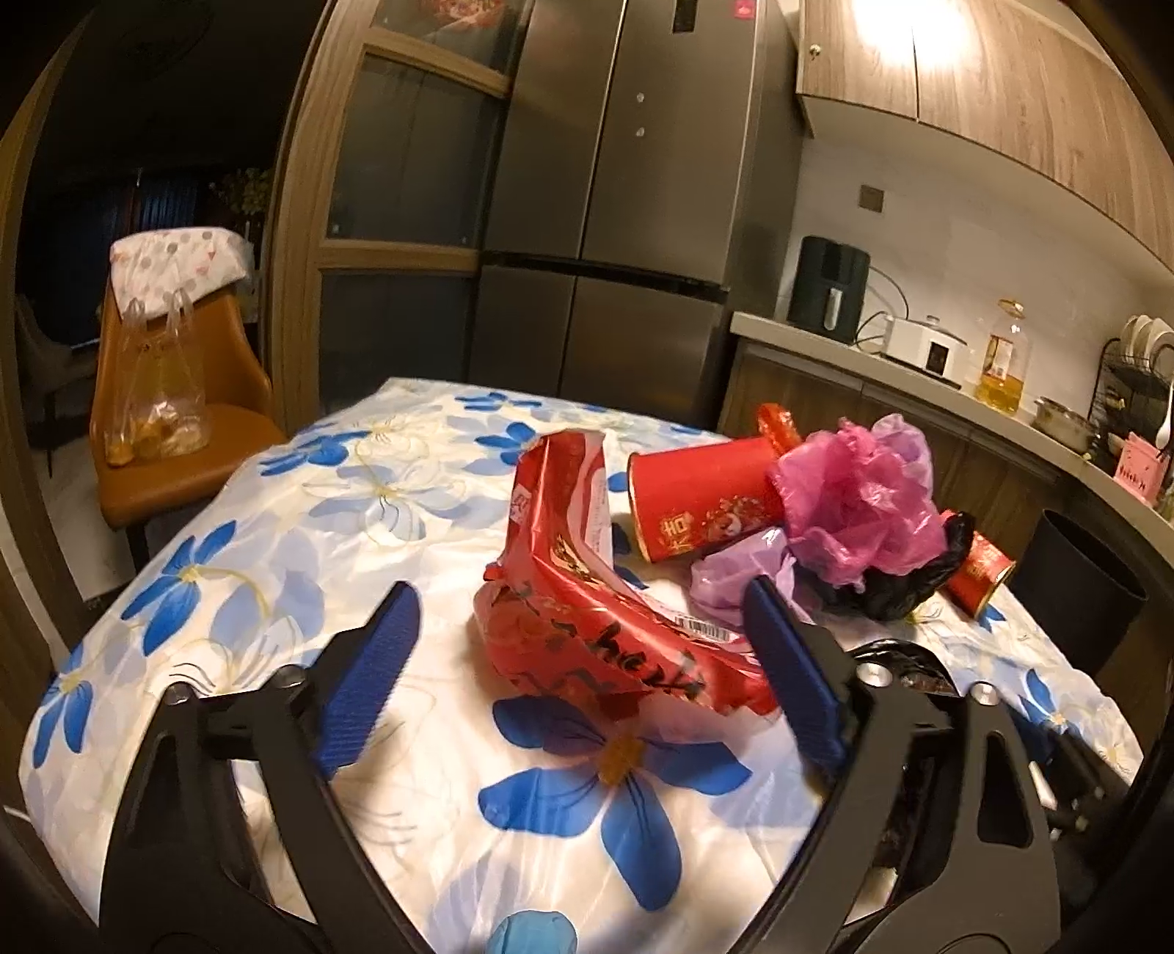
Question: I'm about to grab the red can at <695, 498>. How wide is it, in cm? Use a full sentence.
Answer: The red can at <695, 498> has a width of 5.7 cm.

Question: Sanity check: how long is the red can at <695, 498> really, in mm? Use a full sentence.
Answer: At its longest, the red can at <695, 498> measures roughly 79 mm.

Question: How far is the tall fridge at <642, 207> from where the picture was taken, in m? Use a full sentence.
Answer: The tall fridge at <642, 207> appears at a camera distance of 0.873 m.

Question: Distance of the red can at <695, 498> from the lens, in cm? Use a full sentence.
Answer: The depth of the red can at <695, 498> is 23.7 cm.

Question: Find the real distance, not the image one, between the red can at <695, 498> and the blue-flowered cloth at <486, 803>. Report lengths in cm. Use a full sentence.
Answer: distance from the red can at <695, 498> to the blue-flowered cloth at <486, 803> is roughly 18.0 cm

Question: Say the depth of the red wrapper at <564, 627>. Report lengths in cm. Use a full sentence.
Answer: The distance from the camera to the red wrapper at <564, 627> is 12.2 cm.

